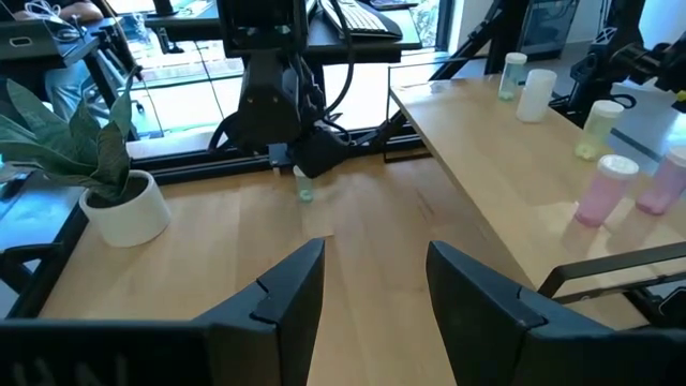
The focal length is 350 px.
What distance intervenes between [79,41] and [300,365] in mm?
2183

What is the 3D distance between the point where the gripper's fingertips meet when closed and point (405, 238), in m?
0.407

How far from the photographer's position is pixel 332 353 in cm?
38.1

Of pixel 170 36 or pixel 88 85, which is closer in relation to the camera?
pixel 170 36

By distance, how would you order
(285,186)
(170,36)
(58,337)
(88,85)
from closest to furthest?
(58,337)
(285,186)
(170,36)
(88,85)

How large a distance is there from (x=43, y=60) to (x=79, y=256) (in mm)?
1533

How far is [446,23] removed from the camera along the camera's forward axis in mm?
3277

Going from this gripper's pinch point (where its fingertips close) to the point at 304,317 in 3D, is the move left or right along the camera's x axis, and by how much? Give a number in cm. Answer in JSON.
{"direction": "left", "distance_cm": 1.9}

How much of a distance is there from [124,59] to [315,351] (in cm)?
249.9

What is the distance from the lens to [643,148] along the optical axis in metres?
2.153

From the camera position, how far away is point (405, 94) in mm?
536

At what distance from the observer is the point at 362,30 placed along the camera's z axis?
0.987 metres

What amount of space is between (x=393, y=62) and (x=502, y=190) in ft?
2.569

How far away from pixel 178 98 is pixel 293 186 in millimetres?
2636

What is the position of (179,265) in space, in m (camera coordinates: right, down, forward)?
(-0.235, 0.097, 0.485)

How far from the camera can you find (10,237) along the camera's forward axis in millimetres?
520

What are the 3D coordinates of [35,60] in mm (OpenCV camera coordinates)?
(-1357, -593, 1501)

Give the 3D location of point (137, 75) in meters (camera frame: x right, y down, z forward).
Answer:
(-1.551, -0.897, 2.554)

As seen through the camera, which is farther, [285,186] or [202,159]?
[202,159]

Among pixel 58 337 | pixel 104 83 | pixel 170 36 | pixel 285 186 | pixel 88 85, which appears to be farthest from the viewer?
pixel 88 85

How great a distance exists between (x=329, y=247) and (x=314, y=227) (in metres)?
0.046

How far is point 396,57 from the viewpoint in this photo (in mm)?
1018

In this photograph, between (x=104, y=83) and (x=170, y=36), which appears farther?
(x=104, y=83)

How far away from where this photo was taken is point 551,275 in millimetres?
243

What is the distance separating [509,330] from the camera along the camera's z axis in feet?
0.202

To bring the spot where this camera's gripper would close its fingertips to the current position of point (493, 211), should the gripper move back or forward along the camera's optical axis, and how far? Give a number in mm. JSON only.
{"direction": "forward", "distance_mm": 221}

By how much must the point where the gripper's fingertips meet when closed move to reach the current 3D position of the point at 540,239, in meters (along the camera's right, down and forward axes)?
(0.160, 0.019, 0.192)
